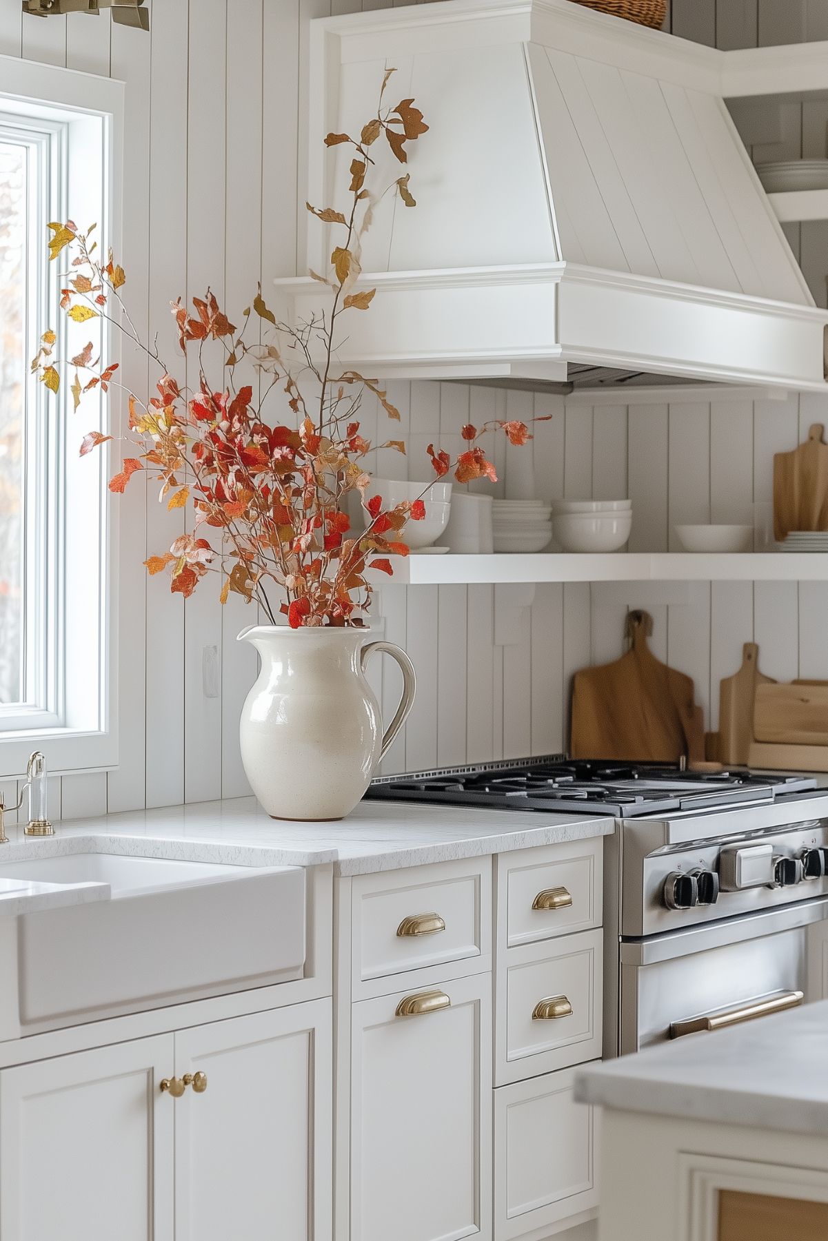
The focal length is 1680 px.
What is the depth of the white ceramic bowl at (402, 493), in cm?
350.4
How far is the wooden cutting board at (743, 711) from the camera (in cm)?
421.1
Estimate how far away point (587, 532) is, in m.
4.00
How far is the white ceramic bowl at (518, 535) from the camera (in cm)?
391.0
